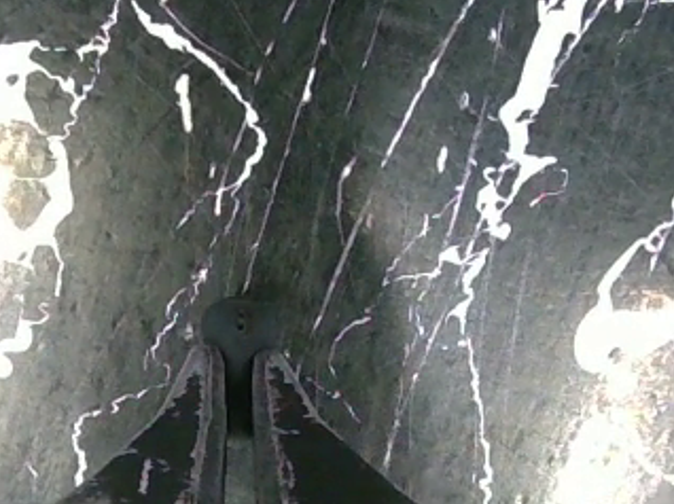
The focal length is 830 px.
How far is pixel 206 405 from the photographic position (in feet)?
0.38

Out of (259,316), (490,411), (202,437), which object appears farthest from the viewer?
(490,411)

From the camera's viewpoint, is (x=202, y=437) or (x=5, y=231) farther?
(x=5, y=231)

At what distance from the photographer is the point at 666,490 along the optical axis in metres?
0.18

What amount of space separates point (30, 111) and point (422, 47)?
0.08m

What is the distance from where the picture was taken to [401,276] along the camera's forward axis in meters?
0.17

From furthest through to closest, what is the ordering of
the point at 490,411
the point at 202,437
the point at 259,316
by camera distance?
the point at 490,411 > the point at 259,316 > the point at 202,437

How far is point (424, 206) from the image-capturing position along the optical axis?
16.8cm

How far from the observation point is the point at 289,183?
0.543 feet

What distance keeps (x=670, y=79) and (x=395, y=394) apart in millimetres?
82

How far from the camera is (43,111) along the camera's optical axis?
0.524 feet

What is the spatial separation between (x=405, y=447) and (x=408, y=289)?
33mm

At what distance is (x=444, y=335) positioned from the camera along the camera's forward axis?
0.17 meters

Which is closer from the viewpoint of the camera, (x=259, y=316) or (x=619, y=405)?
(x=259, y=316)

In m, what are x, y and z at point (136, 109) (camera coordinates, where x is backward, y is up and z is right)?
(-0.161, 0.028, -0.040)

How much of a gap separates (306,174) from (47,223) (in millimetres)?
53

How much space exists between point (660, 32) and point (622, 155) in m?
0.03

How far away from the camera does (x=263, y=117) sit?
0.16 meters

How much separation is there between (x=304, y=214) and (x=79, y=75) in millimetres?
52

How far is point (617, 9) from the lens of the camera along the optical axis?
167mm

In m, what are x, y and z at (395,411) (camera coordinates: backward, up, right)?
(-0.172, -0.033, 0.012)

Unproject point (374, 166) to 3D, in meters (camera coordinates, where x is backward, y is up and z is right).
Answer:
(-0.166, 0.017, 0.007)

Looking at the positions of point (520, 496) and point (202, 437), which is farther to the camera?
point (520, 496)
